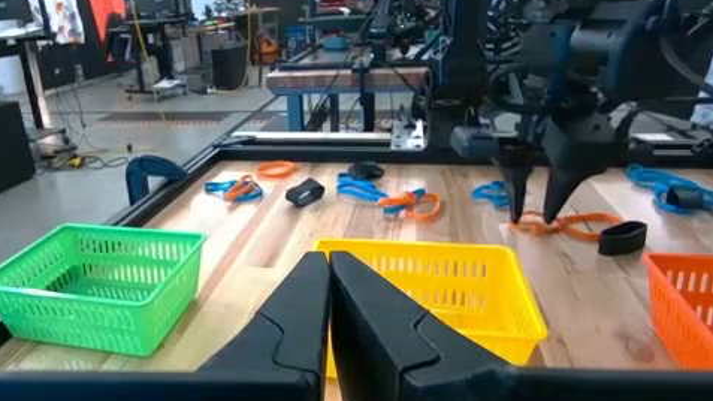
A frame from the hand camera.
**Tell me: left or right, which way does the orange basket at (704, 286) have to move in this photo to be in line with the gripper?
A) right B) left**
B

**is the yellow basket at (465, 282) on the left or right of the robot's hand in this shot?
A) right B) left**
A

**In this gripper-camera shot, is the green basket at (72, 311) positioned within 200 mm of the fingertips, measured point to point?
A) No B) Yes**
A

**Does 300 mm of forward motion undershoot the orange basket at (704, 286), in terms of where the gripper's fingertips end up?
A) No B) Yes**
A

